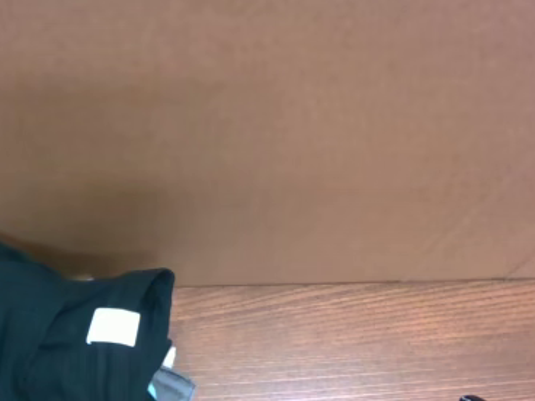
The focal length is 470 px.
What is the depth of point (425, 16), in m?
0.268
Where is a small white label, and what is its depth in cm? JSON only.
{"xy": [115, 323], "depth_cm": 35.2}
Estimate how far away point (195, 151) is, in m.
0.360
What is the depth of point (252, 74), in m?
0.297
